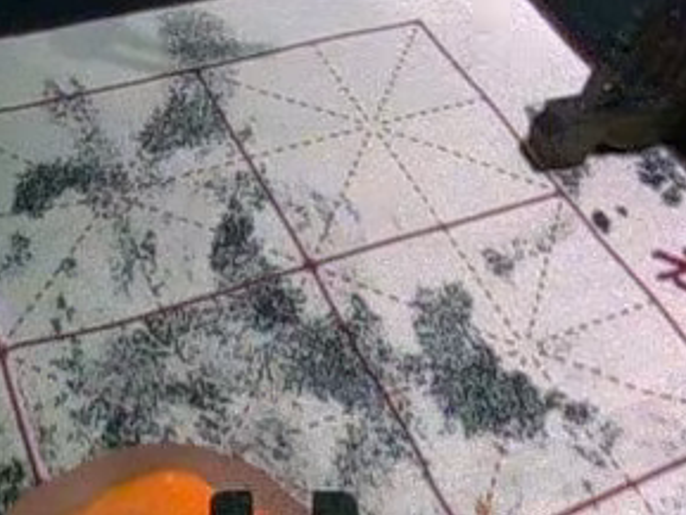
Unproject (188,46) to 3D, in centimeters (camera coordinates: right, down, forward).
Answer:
(-6.0, -8.2, 35.4)

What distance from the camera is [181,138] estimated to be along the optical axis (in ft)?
1.059

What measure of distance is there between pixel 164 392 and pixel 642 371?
142 millimetres

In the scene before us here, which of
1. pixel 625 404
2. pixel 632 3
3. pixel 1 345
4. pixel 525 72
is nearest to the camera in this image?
pixel 1 345

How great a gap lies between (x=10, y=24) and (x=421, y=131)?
0.161 meters

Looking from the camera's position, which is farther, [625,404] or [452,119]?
[452,119]

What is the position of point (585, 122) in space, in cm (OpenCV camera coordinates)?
(8.2, -4.7, 32.9)

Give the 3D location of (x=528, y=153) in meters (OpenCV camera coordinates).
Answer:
(0.066, -0.038, 0.345)

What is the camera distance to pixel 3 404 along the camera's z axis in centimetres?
25.0

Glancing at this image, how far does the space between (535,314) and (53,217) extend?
15.5cm

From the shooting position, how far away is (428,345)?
286 millimetres

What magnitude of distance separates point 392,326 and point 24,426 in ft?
0.366

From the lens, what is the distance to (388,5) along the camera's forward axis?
388mm

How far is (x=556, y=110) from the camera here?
32.9 centimetres

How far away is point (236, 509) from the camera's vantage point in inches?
5.93

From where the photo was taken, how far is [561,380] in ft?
0.938

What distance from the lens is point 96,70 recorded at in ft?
1.106

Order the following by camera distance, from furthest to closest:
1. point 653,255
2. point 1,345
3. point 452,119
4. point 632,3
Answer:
point 632,3 > point 452,119 > point 653,255 > point 1,345

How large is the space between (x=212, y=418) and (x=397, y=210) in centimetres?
10.0

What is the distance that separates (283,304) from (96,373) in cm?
6.1

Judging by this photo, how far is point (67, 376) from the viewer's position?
25.8 centimetres

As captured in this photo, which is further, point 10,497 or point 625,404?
point 625,404

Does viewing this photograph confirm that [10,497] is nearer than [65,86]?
Yes
